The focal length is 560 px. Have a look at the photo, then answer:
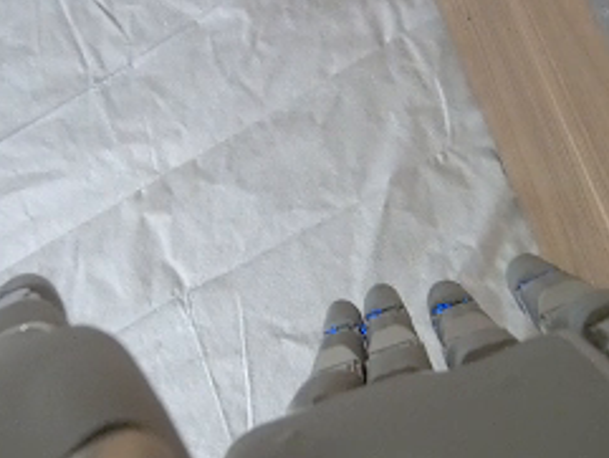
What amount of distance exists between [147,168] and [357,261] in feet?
0.768

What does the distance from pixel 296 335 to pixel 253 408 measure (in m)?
0.077

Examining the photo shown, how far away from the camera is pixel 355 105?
1.828 feet

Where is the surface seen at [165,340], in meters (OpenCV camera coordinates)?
(-0.143, 0.104, 0.554)

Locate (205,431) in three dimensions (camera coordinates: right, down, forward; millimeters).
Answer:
(-99, 182, 538)

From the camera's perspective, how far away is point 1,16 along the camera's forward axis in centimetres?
60.5

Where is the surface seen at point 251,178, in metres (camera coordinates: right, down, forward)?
(-0.056, -0.046, 0.561)

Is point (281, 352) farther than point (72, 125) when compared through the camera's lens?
No

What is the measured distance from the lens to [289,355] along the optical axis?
1.759 ft

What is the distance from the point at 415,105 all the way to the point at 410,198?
8.3 cm

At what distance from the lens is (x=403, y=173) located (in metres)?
0.546

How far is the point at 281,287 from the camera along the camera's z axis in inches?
21.47

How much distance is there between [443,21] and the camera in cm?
55.0

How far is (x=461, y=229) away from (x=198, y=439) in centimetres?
31.1

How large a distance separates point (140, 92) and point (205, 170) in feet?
0.353

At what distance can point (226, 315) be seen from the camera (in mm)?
549

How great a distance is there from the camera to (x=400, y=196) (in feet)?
1.783

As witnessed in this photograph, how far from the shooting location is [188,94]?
22.62 inches

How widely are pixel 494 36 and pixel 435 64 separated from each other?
0.115 metres
